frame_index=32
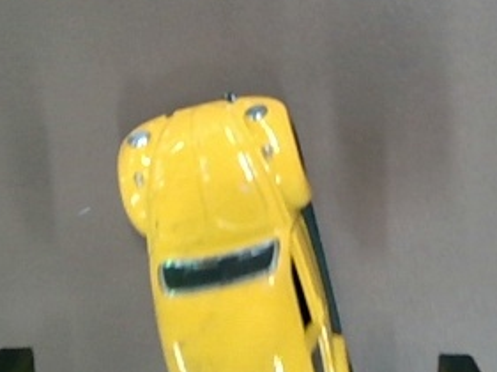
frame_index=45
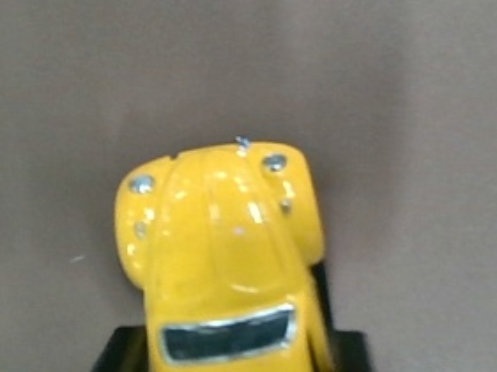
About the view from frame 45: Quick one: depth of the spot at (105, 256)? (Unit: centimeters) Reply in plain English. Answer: I'd say 18.1 cm.
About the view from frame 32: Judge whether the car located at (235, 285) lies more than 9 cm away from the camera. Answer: Yes.
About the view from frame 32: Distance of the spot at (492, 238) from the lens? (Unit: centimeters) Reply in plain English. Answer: That's 19.0 cm.
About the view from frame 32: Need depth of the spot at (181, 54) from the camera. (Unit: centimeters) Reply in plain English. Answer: 18.8 cm or so.
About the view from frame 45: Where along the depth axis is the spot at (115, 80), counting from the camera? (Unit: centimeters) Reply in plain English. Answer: Roughly 17.2 cm from the viewpoint.
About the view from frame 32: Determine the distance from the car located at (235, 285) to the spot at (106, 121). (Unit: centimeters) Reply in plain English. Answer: The distance is about 6.1 cm.
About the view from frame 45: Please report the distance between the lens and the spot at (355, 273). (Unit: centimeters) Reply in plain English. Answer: I'd estimate 17.8 cm.
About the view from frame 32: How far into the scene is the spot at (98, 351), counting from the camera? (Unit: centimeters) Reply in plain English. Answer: About 20.9 cm from the camera.
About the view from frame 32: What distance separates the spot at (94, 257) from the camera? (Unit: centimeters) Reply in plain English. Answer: Its depth is about 20.3 cm.
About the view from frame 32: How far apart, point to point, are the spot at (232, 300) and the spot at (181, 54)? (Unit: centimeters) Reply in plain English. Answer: That's roughly 6.8 cm.
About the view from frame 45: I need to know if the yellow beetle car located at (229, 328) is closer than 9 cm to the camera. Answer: No.
